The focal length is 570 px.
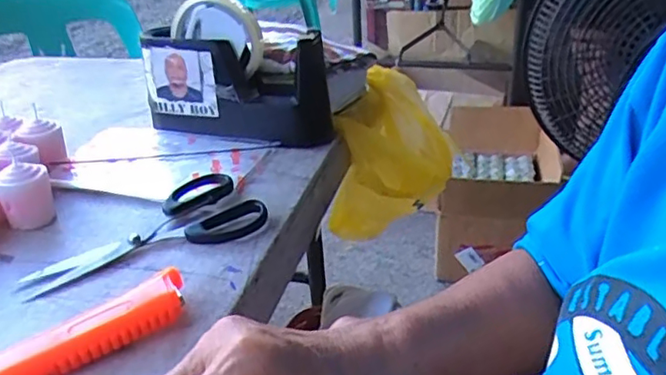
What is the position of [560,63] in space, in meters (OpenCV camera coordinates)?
(0.375, -0.205, 0.945)

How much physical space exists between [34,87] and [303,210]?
1.744 feet

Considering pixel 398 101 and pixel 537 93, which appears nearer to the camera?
pixel 398 101

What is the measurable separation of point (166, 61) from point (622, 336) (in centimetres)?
45.8

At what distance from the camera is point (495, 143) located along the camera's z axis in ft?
5.420

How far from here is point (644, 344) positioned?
22.1cm

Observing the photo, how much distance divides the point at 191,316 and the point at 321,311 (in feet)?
0.514

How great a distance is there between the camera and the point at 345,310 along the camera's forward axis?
480mm

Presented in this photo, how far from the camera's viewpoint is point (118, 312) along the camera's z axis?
32.6 centimetres

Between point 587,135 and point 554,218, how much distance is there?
71.8 centimetres

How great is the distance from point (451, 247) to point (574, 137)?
1.728 ft

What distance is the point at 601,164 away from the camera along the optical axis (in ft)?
1.048

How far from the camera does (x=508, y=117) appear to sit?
163.9 cm

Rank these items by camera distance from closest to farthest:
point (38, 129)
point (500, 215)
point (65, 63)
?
point (38, 129), point (65, 63), point (500, 215)

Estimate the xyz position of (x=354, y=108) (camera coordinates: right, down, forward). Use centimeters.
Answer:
(2.4, -8.9, 64.7)

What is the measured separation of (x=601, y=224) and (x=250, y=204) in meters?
0.251

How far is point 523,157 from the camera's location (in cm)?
163.9

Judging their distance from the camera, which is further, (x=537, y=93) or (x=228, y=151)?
(x=537, y=93)

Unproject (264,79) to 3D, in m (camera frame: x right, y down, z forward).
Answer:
(-0.070, -0.110, 0.585)

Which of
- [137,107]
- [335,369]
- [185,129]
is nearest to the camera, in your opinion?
[335,369]

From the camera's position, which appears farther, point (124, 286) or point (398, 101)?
point (398, 101)

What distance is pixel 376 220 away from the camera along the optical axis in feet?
2.249

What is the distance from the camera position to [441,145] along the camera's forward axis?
0.699m
